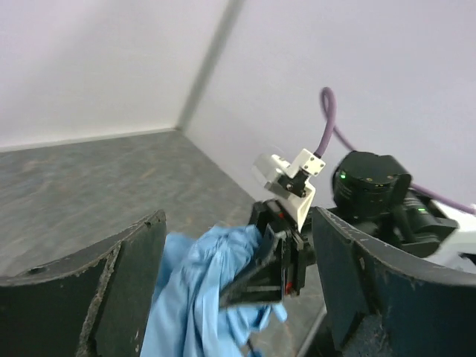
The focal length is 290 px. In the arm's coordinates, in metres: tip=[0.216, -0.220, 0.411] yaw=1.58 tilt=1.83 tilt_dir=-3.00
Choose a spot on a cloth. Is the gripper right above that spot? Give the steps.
Cloth: pixel (187, 326)
Spot straight below the gripper: below the image
Offset right in the image ~ 0.032 m
Offset up in the image ~ 0.047 m
Image right, in the arm's axes = (cos(yaw), sin(yaw)) = (cos(1.58), sin(1.58)) = (-0.009, 1.000)
Image up, in the arm's axes = (-sin(yaw), cos(yaw)) = (-1.000, -0.009)
Move = offset right * image right + offset up * image up = 0.032 * (-0.009, 1.000) + 0.047 * (-1.000, -0.009) = (-0.047, 0.032) m
Goal = tip + move = (0.216, -0.220) + (-0.047, 0.032) = (0.169, -0.188) m
Length of the move = sqrt((-0.047)**2 + 0.032**2) = 0.057 m
Lined up (within 0.02 m)? 0.057 >= 0.02, so no
